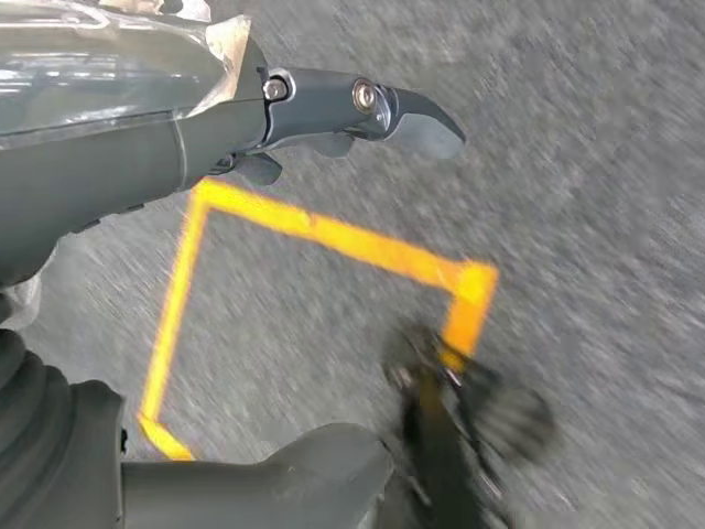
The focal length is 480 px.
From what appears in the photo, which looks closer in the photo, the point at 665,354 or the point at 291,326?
the point at 665,354

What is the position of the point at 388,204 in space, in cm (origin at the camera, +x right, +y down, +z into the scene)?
(4.9, -8.3, 66.7)

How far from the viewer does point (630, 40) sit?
0.524 metres

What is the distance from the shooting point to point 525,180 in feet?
1.895

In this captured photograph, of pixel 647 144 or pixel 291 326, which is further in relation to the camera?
pixel 291 326

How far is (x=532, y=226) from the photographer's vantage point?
57.4 centimetres

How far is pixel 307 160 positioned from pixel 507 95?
0.300 m

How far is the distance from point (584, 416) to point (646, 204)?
24.3 centimetres

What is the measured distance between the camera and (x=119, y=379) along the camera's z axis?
0.960 metres

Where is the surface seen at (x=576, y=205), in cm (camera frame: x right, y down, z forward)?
(25.6, -6.7, 55.0)

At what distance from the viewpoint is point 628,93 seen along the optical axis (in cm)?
52.4

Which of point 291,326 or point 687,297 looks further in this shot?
point 291,326

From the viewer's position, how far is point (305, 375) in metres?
0.734

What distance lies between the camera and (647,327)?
0.515 metres

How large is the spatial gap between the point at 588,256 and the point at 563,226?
44mm

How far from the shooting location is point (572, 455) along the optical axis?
21.60 inches

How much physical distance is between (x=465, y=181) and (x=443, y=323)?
0.185 metres

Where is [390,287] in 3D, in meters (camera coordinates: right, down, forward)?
(0.052, 0.031, 0.665)

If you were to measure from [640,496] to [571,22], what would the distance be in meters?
0.533

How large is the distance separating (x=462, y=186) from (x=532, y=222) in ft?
0.323

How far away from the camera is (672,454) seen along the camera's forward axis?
0.502 meters
